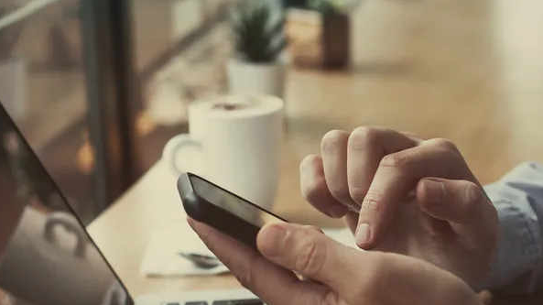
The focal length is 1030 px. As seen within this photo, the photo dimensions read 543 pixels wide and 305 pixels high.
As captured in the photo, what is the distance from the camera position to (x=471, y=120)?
1.47 meters

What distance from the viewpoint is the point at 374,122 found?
4.88 ft

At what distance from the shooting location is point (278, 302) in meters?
0.62

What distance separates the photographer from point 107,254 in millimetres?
1003

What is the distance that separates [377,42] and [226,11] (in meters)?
0.47

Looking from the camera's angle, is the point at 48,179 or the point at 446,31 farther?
the point at 446,31

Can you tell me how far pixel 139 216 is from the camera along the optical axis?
43.6 inches

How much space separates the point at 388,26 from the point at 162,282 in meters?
1.30

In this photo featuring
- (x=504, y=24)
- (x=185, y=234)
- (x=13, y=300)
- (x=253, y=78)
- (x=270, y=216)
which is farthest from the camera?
(x=504, y=24)

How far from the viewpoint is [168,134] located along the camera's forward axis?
1.89 metres

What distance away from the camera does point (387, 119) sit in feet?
4.89

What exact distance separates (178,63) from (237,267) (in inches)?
56.5

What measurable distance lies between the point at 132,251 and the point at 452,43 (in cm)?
111

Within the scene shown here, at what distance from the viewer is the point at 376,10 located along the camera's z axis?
2.28 meters

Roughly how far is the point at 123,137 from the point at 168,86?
0.24 m

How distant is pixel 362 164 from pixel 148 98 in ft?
3.60

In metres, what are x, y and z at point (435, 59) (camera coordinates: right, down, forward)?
(0.30, -0.17, 1.84)

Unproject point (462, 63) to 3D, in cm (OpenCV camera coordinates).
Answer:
(34, -16, 181)

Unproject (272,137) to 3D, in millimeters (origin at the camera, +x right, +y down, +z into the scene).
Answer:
(1, -15, 1055)

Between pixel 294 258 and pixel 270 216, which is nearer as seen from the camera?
pixel 294 258

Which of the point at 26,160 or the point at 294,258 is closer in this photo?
the point at 294,258

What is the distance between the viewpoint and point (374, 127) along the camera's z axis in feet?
2.66

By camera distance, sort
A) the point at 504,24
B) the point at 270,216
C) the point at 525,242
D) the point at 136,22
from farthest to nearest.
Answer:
the point at 504,24 > the point at 136,22 > the point at 525,242 > the point at 270,216
